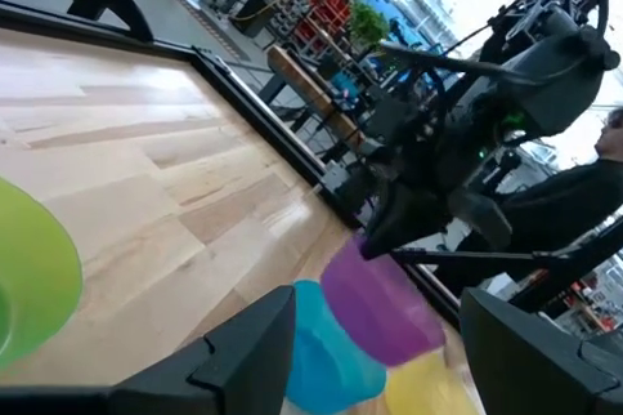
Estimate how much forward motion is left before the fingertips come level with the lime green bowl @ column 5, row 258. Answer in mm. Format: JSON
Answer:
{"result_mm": 106}
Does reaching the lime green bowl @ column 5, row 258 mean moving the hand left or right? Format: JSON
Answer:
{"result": "left"}
